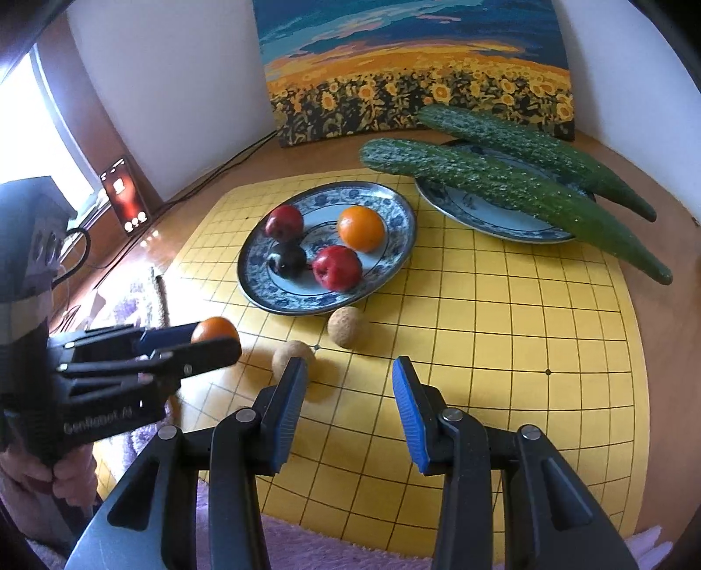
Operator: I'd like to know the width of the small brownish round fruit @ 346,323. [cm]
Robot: Close to 1.9 cm.
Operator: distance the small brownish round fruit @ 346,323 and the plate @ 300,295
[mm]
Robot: Around 56 mm.
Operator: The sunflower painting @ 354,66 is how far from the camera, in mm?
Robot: 297 mm.
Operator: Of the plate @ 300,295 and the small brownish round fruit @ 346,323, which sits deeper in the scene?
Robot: The plate sits farther back.
